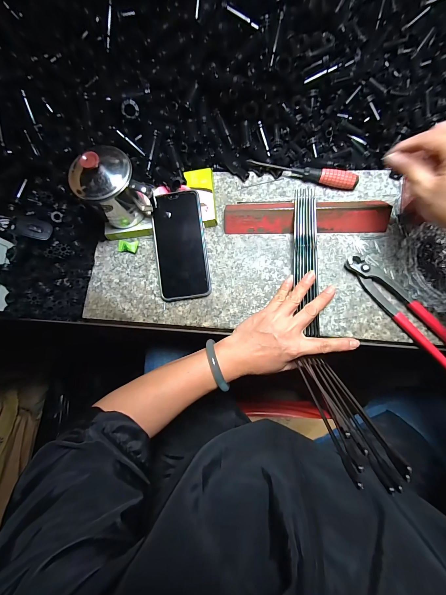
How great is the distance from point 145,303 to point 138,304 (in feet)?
0.040

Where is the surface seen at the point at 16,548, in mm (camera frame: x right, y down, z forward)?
(-156, 190, 194)

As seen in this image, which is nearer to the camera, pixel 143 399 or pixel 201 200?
pixel 143 399

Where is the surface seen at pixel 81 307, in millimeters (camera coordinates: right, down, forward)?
(-224, 16, 407)

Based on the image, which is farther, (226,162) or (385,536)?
(226,162)

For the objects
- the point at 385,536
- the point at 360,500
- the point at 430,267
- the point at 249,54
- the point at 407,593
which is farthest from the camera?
the point at 249,54

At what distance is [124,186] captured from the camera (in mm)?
336

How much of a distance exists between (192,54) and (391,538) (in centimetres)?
63.2

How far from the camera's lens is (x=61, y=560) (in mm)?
177

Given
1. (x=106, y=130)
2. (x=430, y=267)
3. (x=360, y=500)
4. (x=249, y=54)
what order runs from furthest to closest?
(x=106, y=130), (x=249, y=54), (x=430, y=267), (x=360, y=500)

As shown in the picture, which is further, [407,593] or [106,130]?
[106,130]

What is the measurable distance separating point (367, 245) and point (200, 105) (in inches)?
13.58

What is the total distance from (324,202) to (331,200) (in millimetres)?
11

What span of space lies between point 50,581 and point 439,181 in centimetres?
44.0

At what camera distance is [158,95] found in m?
0.387

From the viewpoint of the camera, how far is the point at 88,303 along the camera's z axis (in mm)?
403

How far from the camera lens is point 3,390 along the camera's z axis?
100.6 cm

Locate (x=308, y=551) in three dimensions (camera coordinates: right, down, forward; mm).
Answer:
(67, 198, 200)

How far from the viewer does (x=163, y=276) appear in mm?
385

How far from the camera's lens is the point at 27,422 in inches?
43.94

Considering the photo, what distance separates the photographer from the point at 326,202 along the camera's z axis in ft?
1.299

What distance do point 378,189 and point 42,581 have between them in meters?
0.541

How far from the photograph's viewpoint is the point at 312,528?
22.7cm
